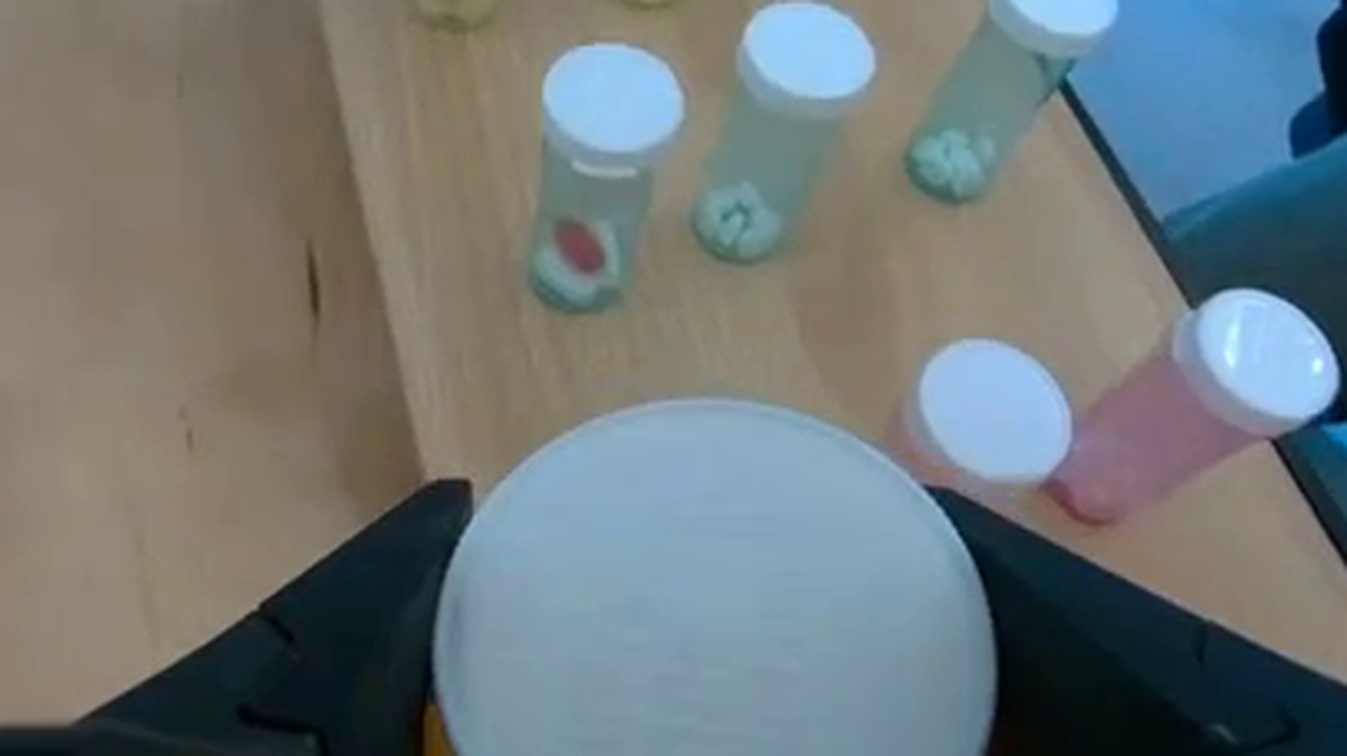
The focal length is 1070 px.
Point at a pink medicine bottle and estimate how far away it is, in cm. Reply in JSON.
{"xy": [1233, 382], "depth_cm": 18.5}
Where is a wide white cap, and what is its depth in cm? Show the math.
Pixel: (714, 645)
Endpoints: (438, 680), (992, 645)
Size in pixels = sqrt((992 - 438)^2 + (680 - 645)^2) = 555 px
Physical size: about 4.4 cm
Distance = focal length * physical size / size in pixels = 1070 * 4.4 / 555 = 8.5 cm
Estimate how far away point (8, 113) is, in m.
0.308
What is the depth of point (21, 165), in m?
0.301
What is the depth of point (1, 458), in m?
0.261
